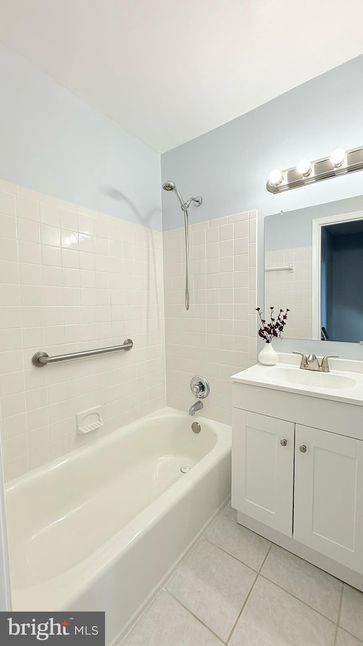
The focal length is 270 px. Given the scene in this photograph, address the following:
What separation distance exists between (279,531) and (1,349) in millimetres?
1592

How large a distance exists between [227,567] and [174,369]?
4.05 feet

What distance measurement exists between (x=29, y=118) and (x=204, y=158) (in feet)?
3.55

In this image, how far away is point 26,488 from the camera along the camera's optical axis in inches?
52.3

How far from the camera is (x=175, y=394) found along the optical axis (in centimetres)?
221

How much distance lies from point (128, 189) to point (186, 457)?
1.97 meters

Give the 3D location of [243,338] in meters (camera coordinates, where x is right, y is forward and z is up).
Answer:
(0.41, 1.81, -0.10)

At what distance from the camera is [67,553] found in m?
1.26

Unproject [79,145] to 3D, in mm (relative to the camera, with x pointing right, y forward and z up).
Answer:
(-590, 1558, 1021)

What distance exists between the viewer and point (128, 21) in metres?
1.16

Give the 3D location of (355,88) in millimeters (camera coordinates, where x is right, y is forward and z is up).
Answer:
(865, 1346, 1165)

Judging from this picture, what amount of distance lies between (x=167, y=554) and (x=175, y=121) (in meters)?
2.41

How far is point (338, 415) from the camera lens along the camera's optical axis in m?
1.12

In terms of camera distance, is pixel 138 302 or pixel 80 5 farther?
pixel 138 302

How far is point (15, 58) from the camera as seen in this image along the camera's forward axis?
4.19 feet

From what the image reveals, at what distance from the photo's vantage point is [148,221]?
2043 mm

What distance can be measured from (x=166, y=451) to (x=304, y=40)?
250 cm

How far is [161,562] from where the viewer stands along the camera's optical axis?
3.86ft

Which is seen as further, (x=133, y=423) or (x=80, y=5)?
(x=133, y=423)

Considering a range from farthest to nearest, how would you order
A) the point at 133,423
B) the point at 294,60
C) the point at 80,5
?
the point at 133,423 → the point at 294,60 → the point at 80,5

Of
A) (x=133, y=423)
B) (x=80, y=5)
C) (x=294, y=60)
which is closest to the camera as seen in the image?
(x=80, y=5)

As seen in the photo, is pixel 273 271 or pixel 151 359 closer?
pixel 273 271

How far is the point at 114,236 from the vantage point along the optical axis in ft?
5.84
